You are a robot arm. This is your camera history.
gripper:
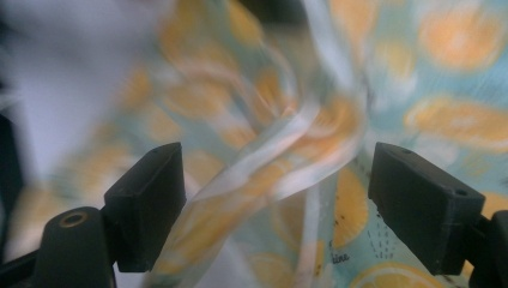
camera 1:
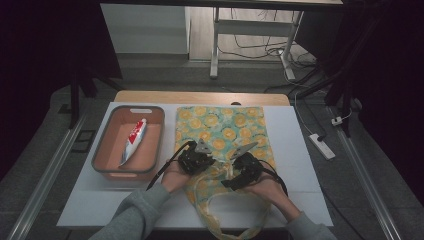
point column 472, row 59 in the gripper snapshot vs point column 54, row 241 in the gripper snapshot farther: Point column 472, row 59 in the gripper snapshot.
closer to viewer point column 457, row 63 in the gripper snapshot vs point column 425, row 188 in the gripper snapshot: Point column 425, row 188 in the gripper snapshot.
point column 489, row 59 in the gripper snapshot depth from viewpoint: 140 millimetres.
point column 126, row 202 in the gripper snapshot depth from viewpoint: 61 millimetres.
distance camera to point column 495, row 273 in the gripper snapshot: 58 millimetres.
